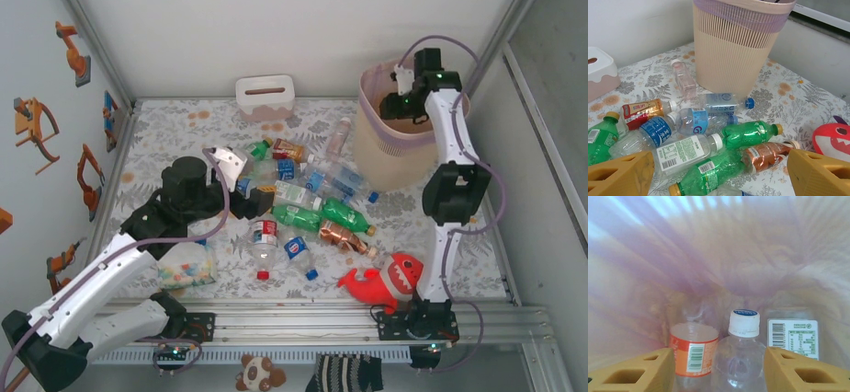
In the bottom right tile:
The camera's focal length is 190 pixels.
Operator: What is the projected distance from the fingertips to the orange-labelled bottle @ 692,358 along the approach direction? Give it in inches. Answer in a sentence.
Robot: Looking down the gripper's axis, the fingertips are behind the orange-labelled bottle @ 692,358 by 3.0 in.
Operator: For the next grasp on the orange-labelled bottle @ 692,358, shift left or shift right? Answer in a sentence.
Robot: From the hand's current position, the orange-labelled bottle @ 692,358 is to the left.
